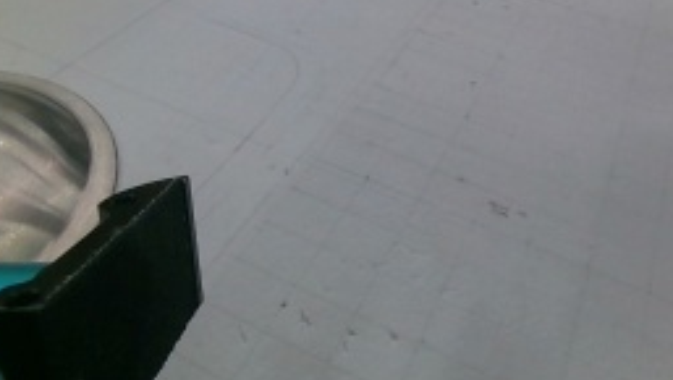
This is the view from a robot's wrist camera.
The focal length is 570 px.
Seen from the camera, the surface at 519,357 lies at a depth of 0.19m.
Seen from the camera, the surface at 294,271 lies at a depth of 0.21m.
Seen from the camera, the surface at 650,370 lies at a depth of 0.19m.
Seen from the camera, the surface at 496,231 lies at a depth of 0.22m.
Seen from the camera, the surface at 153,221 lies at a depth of 0.09m.
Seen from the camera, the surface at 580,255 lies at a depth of 0.22m.
